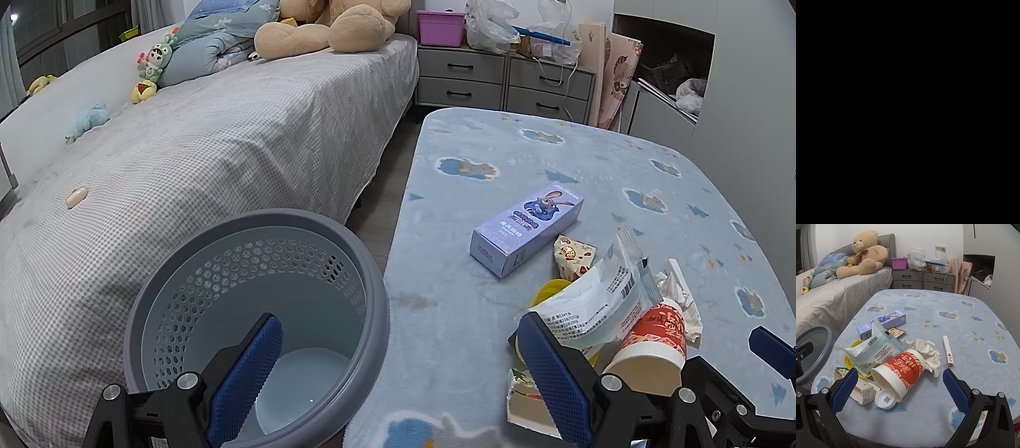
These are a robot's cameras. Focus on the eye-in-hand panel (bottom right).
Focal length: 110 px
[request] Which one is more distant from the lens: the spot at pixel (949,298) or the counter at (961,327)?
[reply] the spot at pixel (949,298)
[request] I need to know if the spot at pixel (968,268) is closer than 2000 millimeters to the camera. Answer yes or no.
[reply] yes
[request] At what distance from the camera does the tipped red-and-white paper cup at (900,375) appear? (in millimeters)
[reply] 146 millimeters
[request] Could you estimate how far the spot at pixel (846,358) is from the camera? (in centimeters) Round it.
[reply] 19 centimeters
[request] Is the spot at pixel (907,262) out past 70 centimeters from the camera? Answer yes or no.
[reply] yes
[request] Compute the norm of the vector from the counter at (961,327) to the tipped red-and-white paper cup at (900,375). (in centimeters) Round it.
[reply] 28 centimeters
